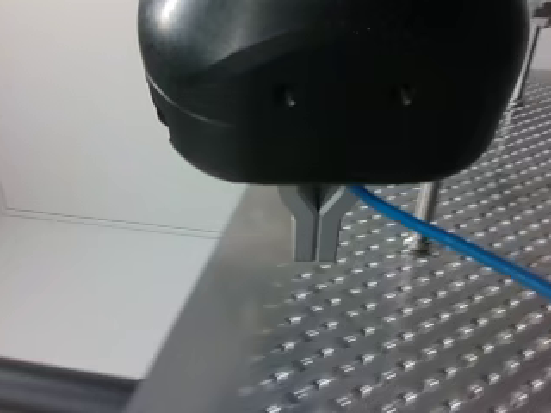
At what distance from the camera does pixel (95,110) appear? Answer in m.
About 1.411 m.
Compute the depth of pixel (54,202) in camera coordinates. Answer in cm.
I'd say 159.0 cm.
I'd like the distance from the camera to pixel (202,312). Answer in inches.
Looks like 11.3 in.
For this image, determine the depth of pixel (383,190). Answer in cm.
41.4 cm, roughly.
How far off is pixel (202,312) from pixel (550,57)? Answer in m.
roughly 1.111 m
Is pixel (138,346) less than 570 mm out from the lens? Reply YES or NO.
NO
